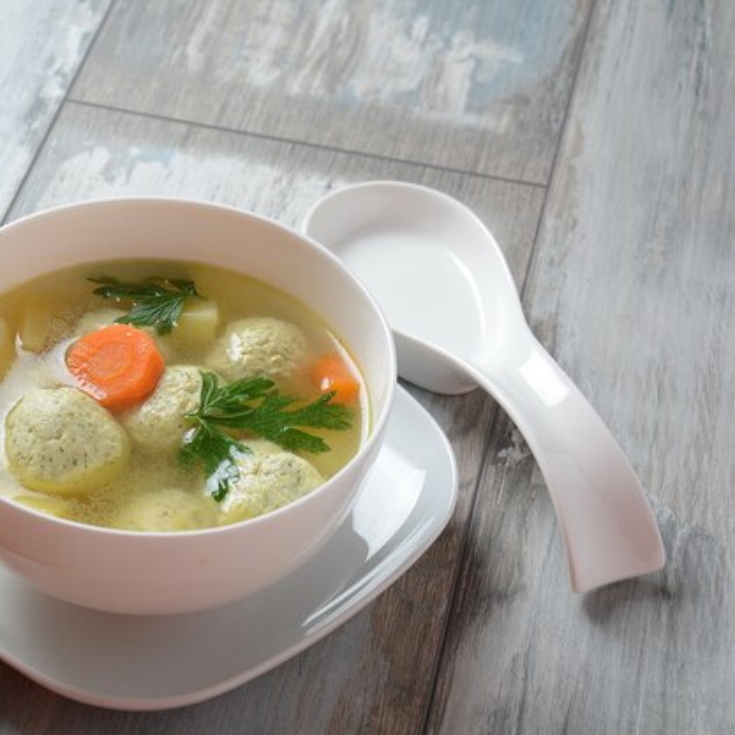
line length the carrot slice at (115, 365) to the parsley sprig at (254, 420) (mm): 42
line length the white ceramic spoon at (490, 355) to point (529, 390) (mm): 30
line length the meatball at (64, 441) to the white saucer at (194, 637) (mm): 61
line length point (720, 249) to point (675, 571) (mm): 149
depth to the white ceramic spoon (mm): 625
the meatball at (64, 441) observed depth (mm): 527
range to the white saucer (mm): 531
